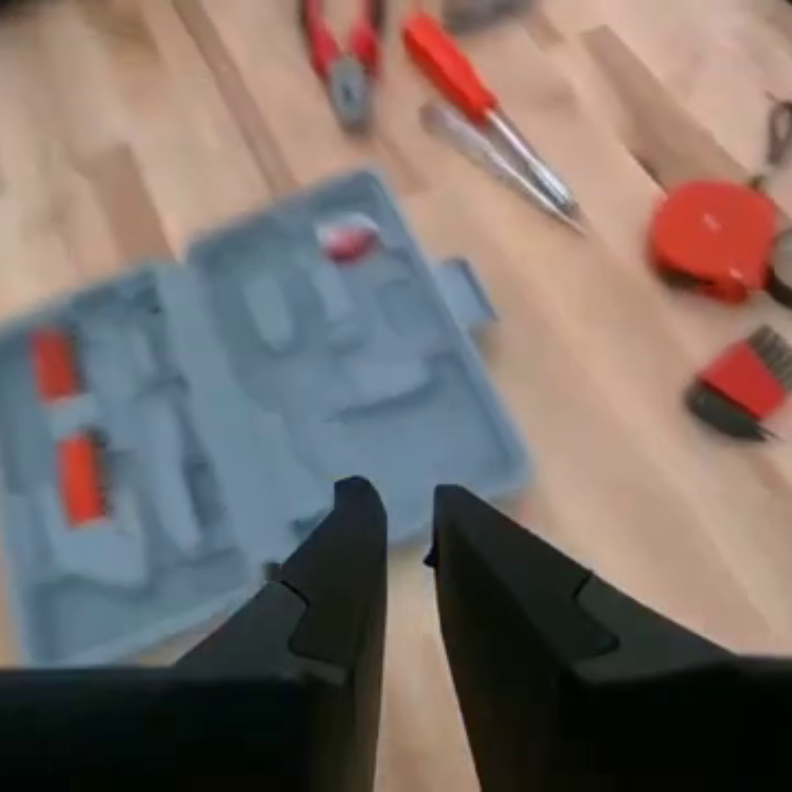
**how far do the fingers have to go forward to get to the small red-and-black bit holder at (742,375)
A rough figure will do.**
Estimated 225 mm.

**Give me the side offset to the small red-and-black bit holder at (742,375), measured from the fingertips. A rough figure will do.**
Roughly 178 mm right for the small red-and-black bit holder at (742,375).

